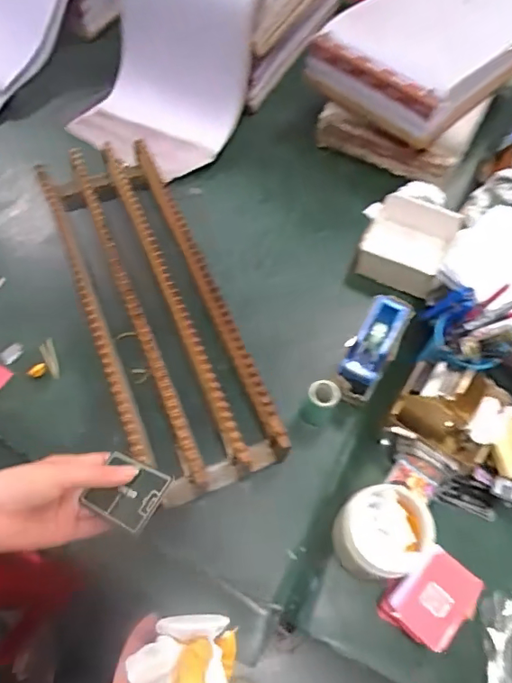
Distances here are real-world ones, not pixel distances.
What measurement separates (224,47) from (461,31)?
1.539 feet

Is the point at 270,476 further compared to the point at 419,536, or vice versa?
the point at 270,476

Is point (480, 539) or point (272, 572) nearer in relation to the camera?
point (272, 572)

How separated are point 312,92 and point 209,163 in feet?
0.733

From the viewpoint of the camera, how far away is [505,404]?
66.7 centimetres

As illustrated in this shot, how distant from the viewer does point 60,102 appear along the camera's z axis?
37.08 inches

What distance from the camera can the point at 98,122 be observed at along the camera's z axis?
0.901 meters

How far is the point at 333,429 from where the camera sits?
667 millimetres

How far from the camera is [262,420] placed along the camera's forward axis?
0.603m

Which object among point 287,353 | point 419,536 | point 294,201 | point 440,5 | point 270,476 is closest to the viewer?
point 419,536

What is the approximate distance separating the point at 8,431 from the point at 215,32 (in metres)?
0.846

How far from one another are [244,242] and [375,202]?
0.759ft

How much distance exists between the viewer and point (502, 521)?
2.141 feet

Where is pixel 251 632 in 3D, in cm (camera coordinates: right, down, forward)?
(-0.4, 32.2, 55.6)

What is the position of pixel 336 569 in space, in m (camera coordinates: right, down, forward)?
(0.096, 0.271, 0.600)

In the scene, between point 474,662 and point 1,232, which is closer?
point 474,662

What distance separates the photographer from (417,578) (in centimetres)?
56.2

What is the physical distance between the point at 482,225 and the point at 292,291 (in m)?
0.323

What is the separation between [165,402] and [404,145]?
58.5cm

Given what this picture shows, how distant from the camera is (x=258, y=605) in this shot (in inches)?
22.50

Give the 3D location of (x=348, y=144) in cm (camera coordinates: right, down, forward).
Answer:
(16.4, -34.9, 89.2)

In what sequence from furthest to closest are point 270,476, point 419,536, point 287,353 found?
point 287,353 → point 270,476 → point 419,536

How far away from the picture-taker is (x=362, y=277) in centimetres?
78.2
